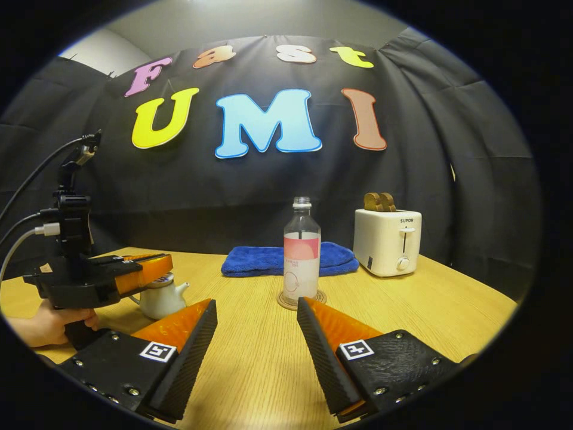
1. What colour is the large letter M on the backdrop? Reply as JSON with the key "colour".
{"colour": "blue"}
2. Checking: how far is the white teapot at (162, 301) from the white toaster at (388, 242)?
About 43.4 cm
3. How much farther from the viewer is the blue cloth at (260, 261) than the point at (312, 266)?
About 17.2 cm
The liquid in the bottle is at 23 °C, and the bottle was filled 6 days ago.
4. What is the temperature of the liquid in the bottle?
23 °C
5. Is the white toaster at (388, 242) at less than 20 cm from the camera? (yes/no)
No
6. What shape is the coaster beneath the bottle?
Round
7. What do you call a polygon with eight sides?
An octagon
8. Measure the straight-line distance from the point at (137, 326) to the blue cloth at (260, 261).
About 33.1 cm
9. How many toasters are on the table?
There is one toaster on the table.
